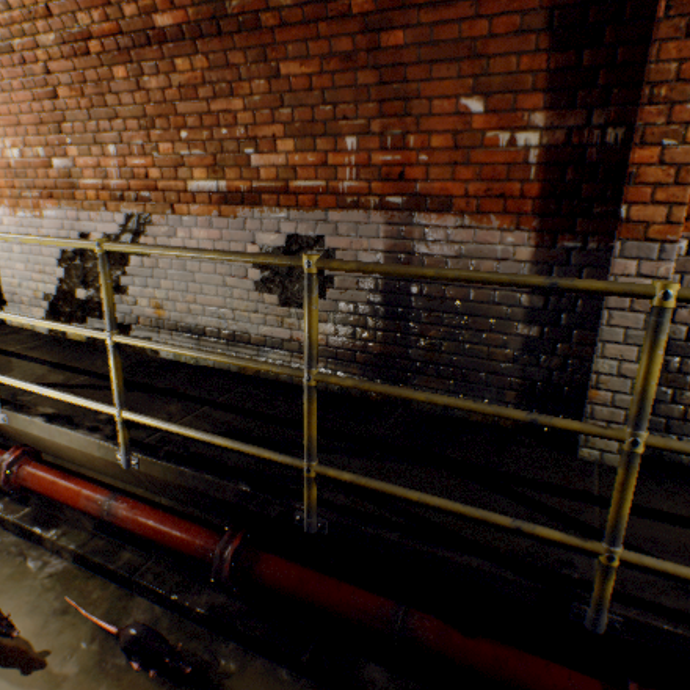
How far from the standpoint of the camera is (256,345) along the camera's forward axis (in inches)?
161

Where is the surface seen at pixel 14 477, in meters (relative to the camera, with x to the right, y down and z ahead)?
(-2.42, 0.97, 3.59)

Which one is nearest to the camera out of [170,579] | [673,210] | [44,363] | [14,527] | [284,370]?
[284,370]

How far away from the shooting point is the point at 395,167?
3.20 meters

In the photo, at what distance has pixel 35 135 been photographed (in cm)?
445

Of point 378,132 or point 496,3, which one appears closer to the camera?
point 496,3

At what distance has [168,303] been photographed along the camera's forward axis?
4.38 meters

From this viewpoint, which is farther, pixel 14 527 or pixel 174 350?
pixel 14 527

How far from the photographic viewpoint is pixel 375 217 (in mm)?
3361

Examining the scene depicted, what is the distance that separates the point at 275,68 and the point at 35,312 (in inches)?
148

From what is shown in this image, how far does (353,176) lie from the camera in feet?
10.9

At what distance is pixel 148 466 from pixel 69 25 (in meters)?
3.35

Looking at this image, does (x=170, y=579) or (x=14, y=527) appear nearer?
(x=170, y=579)

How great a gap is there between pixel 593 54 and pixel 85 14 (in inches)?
136

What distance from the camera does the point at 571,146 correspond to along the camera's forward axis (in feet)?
9.08

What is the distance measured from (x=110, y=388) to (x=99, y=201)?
174cm

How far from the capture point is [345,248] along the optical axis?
11.5 ft

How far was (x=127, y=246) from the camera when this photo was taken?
97.8 inches

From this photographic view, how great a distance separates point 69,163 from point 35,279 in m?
1.40

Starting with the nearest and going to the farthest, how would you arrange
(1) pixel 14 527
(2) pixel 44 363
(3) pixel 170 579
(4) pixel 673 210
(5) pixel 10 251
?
1. (4) pixel 673 210
2. (3) pixel 170 579
3. (1) pixel 14 527
4. (2) pixel 44 363
5. (5) pixel 10 251

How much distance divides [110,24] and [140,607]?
158 inches

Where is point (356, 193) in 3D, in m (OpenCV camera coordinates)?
(0.07, -1.02, 3.36)

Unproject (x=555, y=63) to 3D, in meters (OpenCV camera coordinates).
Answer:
(1.09, -1.47, 2.65)
